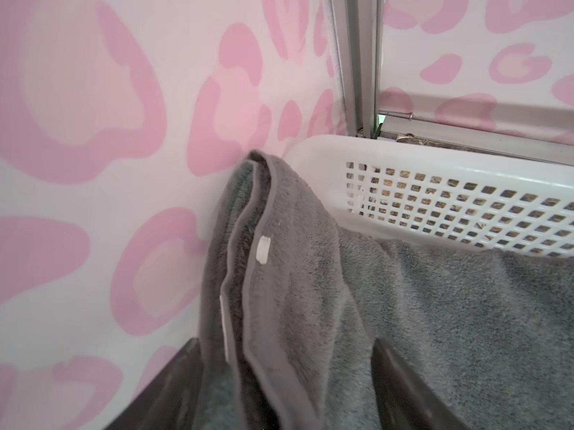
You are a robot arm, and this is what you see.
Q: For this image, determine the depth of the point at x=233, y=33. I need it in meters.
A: 0.122 meters.
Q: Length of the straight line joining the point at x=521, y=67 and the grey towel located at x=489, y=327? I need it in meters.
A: 0.198 meters.
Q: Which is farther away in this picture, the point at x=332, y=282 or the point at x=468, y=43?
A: The point at x=468, y=43.
